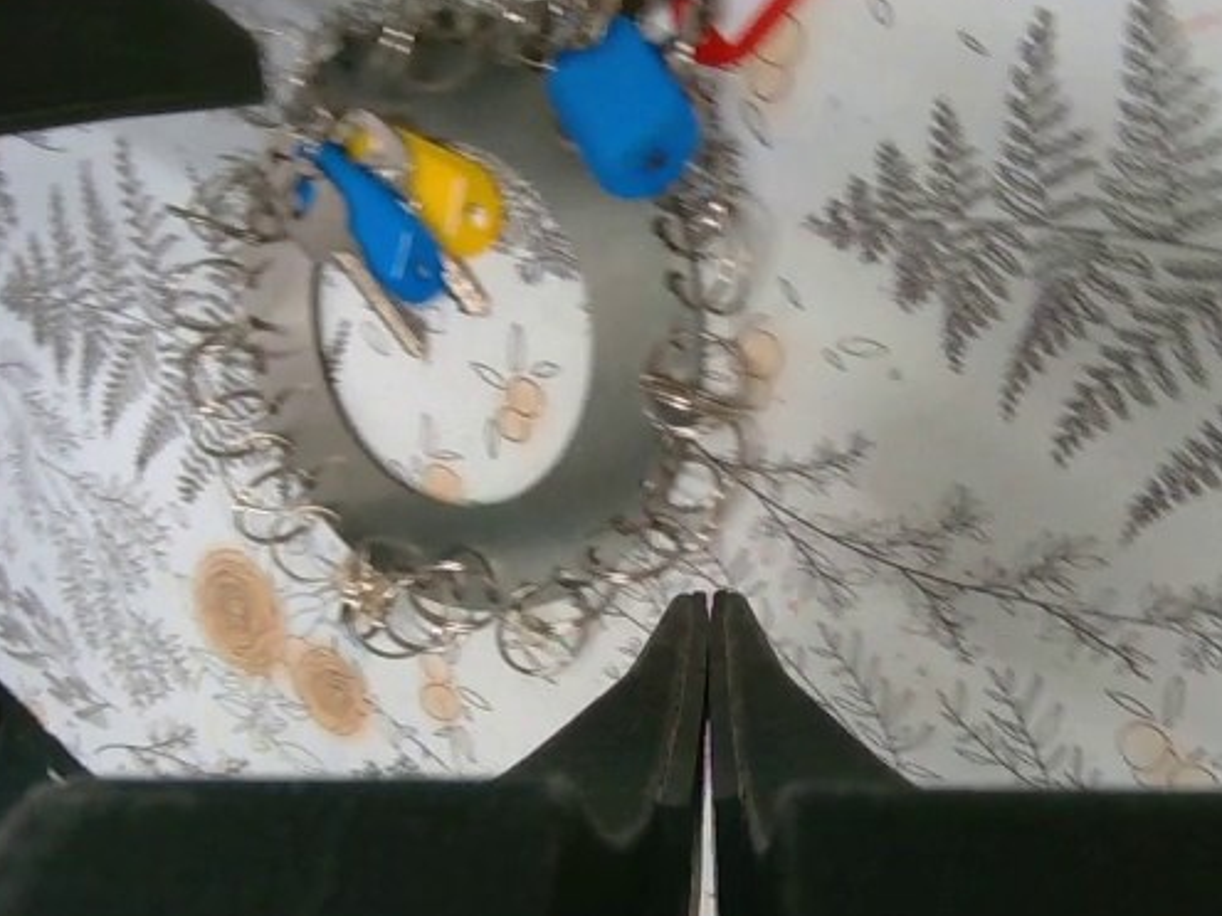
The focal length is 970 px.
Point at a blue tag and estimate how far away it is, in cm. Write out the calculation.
Pixel: (628, 114)
Edges: (576, 147), (676, 79)
Size in pixels = √((676 − 576)² + (147 − 79)²) = 121 px
Physical size ≈ 2.3 cm
Distance = focal length × physical size / size in pixels = 970 × 2.3 / 121 = 18.4 cm
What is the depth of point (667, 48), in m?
0.192
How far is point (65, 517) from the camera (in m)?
0.326
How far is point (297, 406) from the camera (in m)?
0.262
